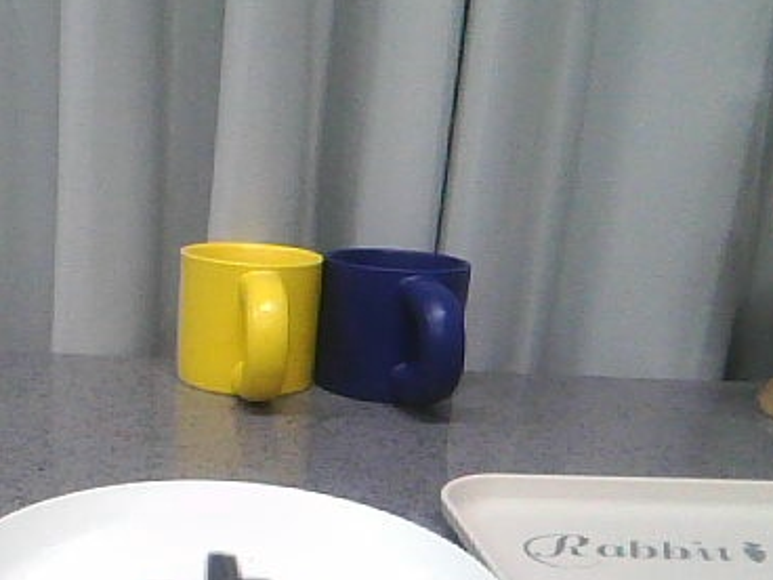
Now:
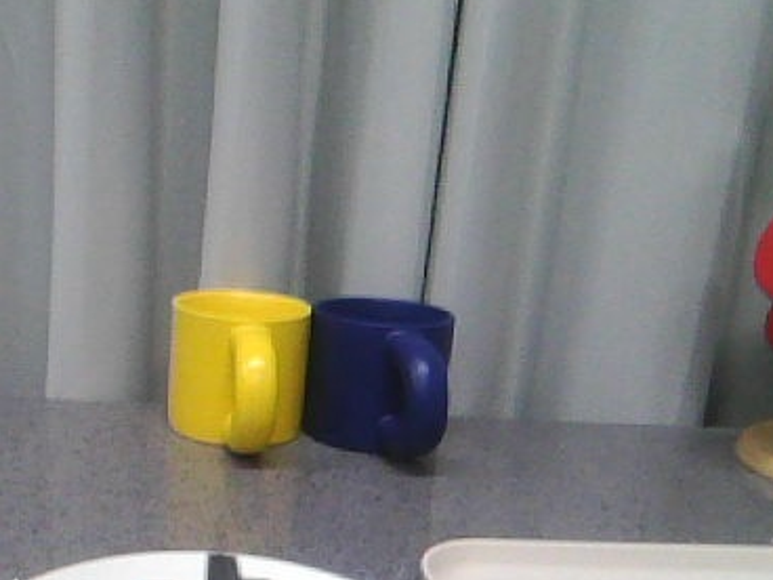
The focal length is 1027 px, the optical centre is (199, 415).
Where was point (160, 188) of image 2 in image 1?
[168, 138]
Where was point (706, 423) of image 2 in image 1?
[727, 377]
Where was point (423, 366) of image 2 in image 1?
[439, 311]
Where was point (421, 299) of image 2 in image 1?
[435, 249]
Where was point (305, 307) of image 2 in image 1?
[317, 257]
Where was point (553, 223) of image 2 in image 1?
[570, 174]
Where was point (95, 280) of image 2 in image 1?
[102, 232]
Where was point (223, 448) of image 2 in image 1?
[233, 397]
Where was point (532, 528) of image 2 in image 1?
[553, 469]
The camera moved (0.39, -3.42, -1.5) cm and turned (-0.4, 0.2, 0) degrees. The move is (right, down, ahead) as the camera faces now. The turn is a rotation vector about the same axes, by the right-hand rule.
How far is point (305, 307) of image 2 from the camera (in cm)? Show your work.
Same point in image 1: (317, 257)
Lens distortion: small
Without the rotation = (317, 257) rotated by (0.4, -0.2, 0) degrees = (313, 250)
Shift in y = 250 - 307 = -57 px
Pixels from centre = 250 - 415 = -165 px
Depth = (focal length * move down - pixels from centre * move ahead) / shift = (1027 * (-3.42) - (-165) * (-1.5)) / (-57) = (-3512.34 - 247.5) / (-57) = -3759.84 / (-57) = 66.0 cm
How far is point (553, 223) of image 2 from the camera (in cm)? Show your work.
Same point in image 1: (570, 174)
Lens distortion: small
Without the rotation = (570, 174) rotated by (0.4, -0.2, 0) degrees = (567, 167)
Shift in y = 167 - 223 = -56 px
Pixels from centre = 167 - 415 = -248 px
Depth = (focal length * move down - pixels from centre * move ahead) / shift = (1027 * (-3.42) - (-248) * (-1.5)) / (-56) = (-3512.34 - 372) / (-56) = -3884.34 / (-56) = 69.4 cm
